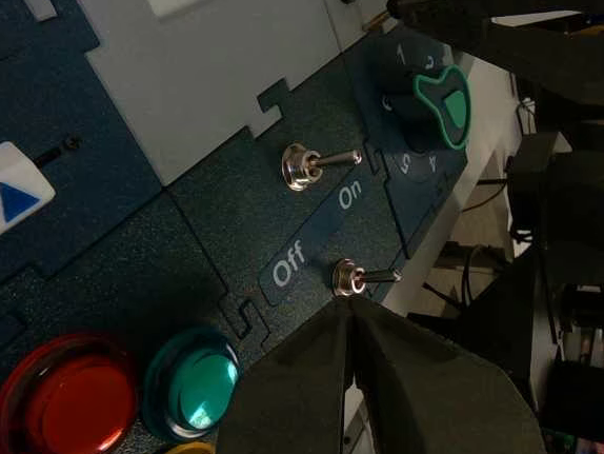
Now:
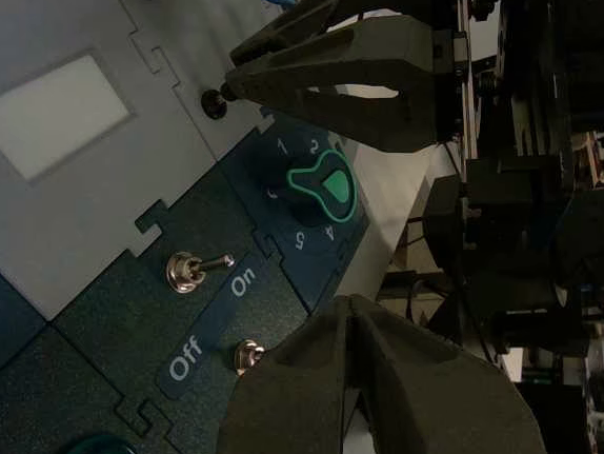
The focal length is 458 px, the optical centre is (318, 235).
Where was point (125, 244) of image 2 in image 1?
[245, 121]
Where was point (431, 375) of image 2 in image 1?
on the gripper
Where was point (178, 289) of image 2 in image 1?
[291, 184]
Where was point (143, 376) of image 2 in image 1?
[248, 272]
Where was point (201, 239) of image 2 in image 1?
[316, 137]
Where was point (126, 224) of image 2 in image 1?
[250, 98]
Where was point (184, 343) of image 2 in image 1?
[289, 247]
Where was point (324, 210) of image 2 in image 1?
[442, 130]
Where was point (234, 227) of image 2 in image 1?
[348, 130]
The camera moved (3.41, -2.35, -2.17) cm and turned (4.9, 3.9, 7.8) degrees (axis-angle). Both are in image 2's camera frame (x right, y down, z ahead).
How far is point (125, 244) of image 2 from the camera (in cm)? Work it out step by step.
Same point in image 1: (245, 121)
Lens distortion: small
With the camera's turn undone = (245, 121) rotated by (-4.9, -3.9, -7.8) degrees = (202, 173)
Shift in x = 202 - 125 = 77 px
Pixels from centre = 202 - 318 = -116 px
Depth = (focal length · move right - pixels from centre · move ahead) / shift = (458 · 3.41 - (-116) · (-2.17)) / 77 = (1561.78 - 251.72) / 77 = 1310.06 / 77 = 17.0 cm
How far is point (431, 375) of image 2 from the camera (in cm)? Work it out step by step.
Same point in image 1: it moves with the camera, so can't triangulate
Depth ≈ 8.6 cm
